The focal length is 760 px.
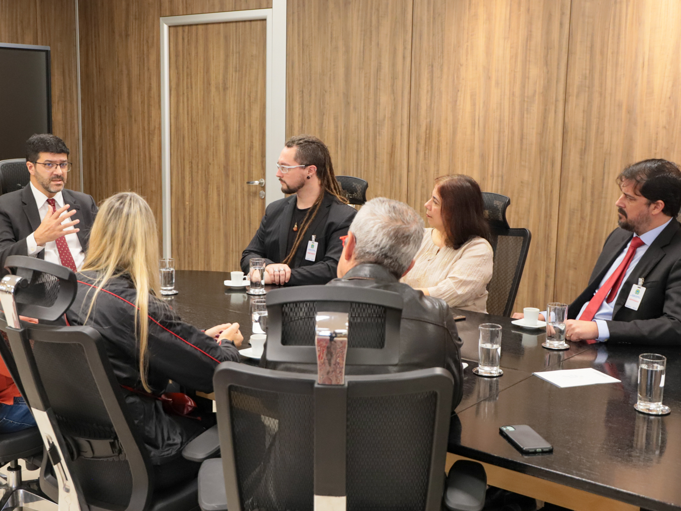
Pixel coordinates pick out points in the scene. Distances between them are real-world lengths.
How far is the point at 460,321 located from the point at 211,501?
1.54 m

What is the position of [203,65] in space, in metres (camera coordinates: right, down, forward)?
(-1.16, -1.61, 6.41)

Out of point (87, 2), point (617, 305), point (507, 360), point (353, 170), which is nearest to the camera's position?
point (507, 360)

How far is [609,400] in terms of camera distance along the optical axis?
2.18m

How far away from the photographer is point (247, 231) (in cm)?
641

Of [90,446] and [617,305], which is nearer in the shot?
[90,446]

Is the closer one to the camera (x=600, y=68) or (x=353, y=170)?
(x=600, y=68)

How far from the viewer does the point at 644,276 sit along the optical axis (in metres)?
2.97

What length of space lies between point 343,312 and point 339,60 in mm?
4415

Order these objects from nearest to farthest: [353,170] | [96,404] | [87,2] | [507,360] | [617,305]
[96,404] → [507,360] → [617,305] → [353,170] → [87,2]

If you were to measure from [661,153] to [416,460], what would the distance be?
3.65m

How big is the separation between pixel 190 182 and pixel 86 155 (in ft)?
4.20

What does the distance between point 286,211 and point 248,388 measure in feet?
8.71

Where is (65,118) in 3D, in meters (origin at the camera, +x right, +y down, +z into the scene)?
(-2.57, -1.28, 6.98)

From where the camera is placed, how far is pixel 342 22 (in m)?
5.64

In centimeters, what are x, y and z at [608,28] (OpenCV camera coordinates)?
(161, -137, 468)

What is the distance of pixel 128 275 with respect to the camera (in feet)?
7.00

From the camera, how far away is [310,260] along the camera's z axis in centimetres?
396

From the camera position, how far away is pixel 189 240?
6727 mm

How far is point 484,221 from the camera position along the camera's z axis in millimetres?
3467

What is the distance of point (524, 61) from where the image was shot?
495cm

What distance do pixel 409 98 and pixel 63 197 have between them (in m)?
2.53
